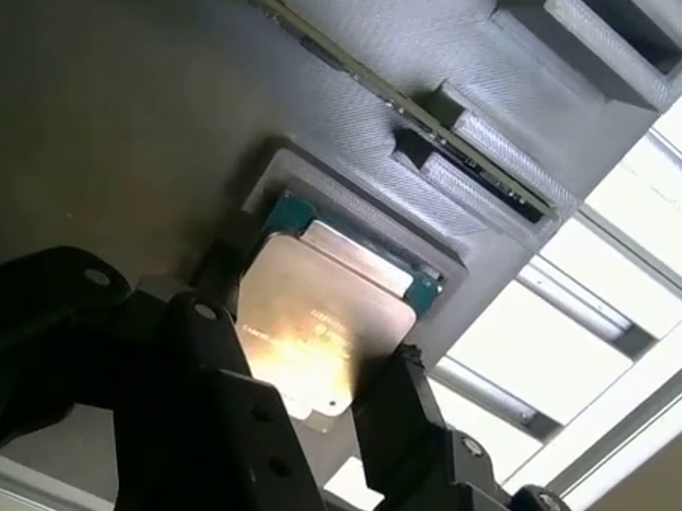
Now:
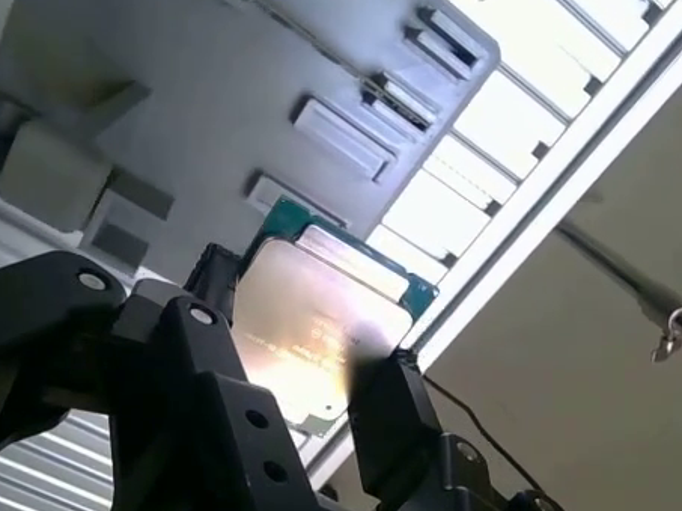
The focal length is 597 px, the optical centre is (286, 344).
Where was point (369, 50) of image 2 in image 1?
[416, 40]
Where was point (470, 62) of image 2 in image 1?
[665, 61]
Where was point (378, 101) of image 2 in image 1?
[437, 157]
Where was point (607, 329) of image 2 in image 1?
hidden
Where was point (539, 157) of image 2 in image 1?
out of view
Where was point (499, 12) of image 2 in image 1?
out of view
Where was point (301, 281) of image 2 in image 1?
moved
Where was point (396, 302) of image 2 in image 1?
moved
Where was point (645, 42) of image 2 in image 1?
out of view
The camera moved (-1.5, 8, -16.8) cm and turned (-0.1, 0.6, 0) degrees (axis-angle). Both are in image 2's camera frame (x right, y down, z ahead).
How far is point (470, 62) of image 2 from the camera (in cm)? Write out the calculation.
In image 1: (665, 61)
Lens distortion: small
Corrected for the turn = (665, 61) rotated by (0.1, -0.6, 0) degrees = (657, 62)
Parallax in x = 657 - 470 = 187 px
Pixels from centre = 657 - 286 = 371 px
Depth = (focal length * move right - pixels from centre * move ahead) / parallax = (597 * (-1.5) - 371 * (-16.8)) / 187 = (-895.5 - (-6232.8)) / 187 = 5337.3 / 187 = 28.5 cm
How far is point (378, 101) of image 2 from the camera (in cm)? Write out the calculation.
In image 1: (437, 157)
Lens distortion: small
Corrected for the turn = (437, 157) rotated by (0.1, -0.6, 0) degrees = (430, 156)
Parallax in y = 156 - 101 = 55 px
Pixels from centre = 156 - 344 = -188 px
Depth = (focal length * move down - pixels from centre * move ahead) / parallax = (597 * 8 - (-188) * (-16.8)) / 55 = (4776 - 3158.4) / 55 = 1617.6 / 55 = 29.4 cm
